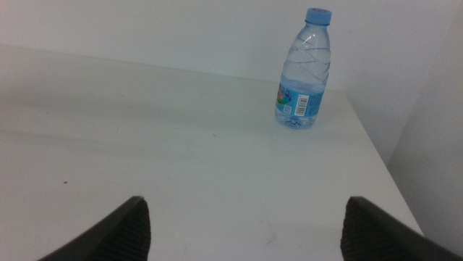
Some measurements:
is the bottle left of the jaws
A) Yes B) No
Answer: B
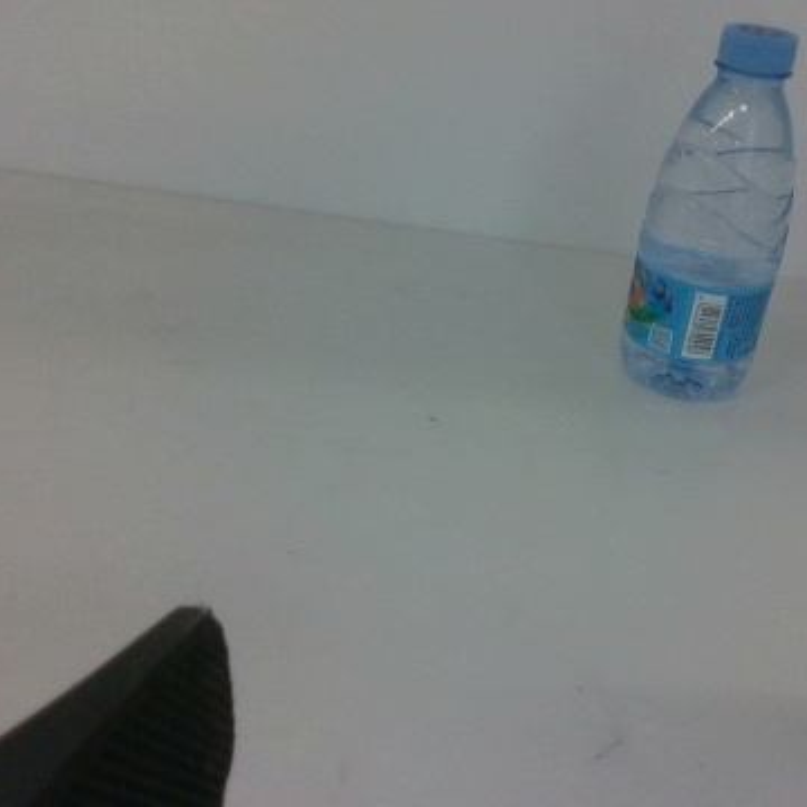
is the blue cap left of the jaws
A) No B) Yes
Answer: A
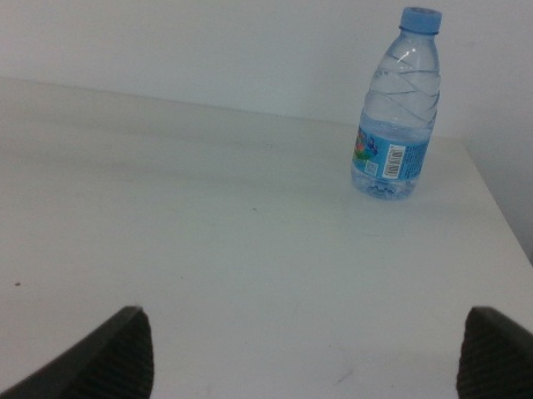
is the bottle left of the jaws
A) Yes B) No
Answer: B
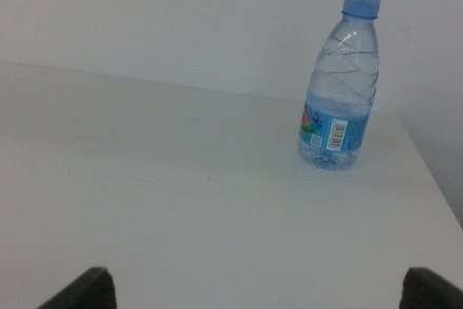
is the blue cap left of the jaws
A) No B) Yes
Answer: A
